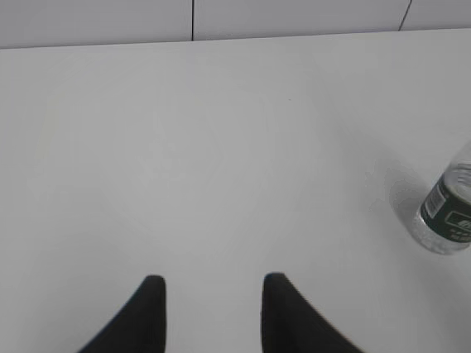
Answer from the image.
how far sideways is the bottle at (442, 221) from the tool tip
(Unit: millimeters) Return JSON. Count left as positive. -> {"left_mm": -231}
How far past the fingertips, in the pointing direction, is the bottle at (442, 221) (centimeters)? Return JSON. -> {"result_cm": 27.2}
